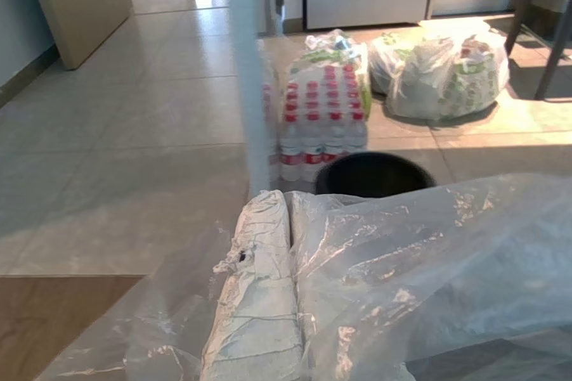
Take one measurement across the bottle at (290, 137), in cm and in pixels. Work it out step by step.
True size ≈ 20.1 cm
Edges: (289, 112), (292, 180)
Size in pixels = √((292 - 289)² + (180 - 112)²) = 68 px
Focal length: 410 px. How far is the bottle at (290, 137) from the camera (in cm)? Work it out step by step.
Distance = focal length · true size / size in pixels = 410 · 20.1 / 68 = 121.2 cm
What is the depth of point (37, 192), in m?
1.335
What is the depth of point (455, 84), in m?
1.336
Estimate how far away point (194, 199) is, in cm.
123.4
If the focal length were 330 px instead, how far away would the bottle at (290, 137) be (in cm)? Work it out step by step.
Distance = focal length · true size / size in pixels = 330 · 20.1 / 68 = 97.5 cm
